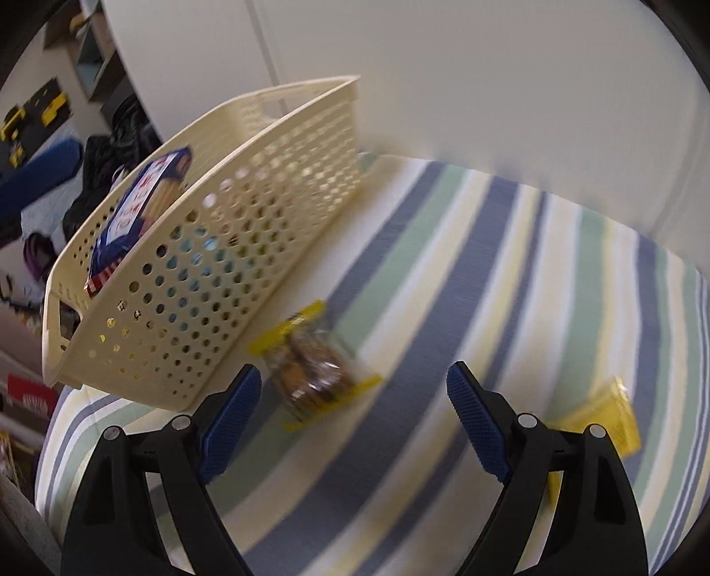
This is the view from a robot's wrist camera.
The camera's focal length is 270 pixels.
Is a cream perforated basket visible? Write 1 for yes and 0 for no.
1
